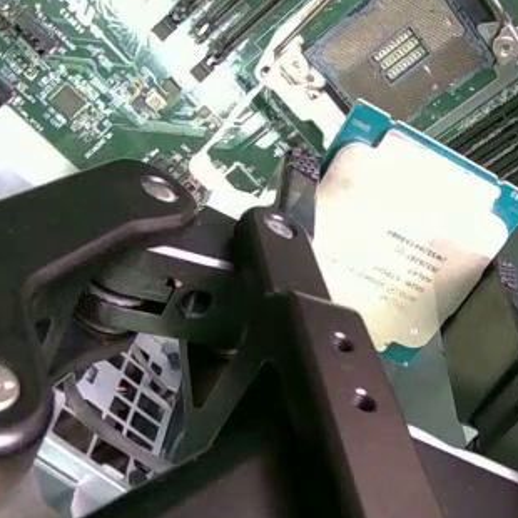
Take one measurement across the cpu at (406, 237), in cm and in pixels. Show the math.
Real size ≈ 4.2 cm
Edge pixels: (323, 177), (473, 286)
Apparent size = √((473 - 323)² + (286 - 177)²) = 185 px
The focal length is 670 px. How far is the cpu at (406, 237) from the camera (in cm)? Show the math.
Depth = focal length × real size / apparent size = 670 × 4.2 / 185 = 15.2 cm
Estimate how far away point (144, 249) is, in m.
0.10
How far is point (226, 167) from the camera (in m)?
0.30
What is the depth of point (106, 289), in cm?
9.9
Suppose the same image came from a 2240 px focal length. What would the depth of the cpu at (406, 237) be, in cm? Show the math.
Depth = focal length × real size / apparent size = 2240 × 4.2 / 185 = 50.9 cm
